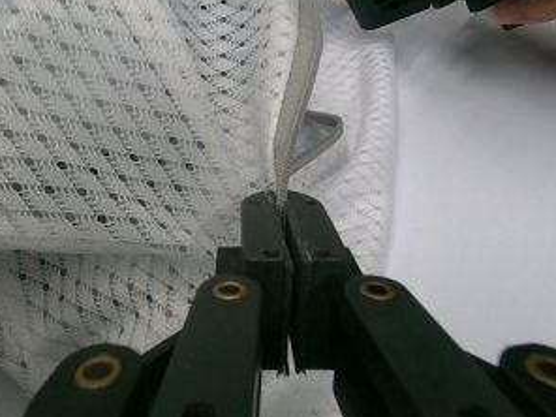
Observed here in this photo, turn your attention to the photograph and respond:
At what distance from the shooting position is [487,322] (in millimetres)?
148

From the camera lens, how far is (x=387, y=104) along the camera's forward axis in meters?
0.204

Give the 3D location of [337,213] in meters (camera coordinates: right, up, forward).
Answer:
(0.023, -0.002, 0.168)

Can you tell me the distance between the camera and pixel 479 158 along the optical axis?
193 mm

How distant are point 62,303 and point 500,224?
16.5 centimetres

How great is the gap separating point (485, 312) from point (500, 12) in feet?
0.461

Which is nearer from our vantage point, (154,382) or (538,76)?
(154,382)

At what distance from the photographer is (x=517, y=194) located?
183mm

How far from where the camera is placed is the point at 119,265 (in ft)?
0.402

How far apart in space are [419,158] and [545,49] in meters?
0.128

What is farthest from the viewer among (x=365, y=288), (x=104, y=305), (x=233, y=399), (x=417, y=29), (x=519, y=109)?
(x=417, y=29)

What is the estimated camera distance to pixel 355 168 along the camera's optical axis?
0.591 ft

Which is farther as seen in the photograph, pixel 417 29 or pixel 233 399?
pixel 417 29

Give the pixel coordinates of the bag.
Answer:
(53, 119)

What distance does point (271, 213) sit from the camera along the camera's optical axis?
0.097m

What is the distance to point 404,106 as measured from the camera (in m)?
0.207

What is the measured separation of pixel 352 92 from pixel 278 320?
6.31 inches

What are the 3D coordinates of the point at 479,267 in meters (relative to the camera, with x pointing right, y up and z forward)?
(0.074, -0.022, 0.160)
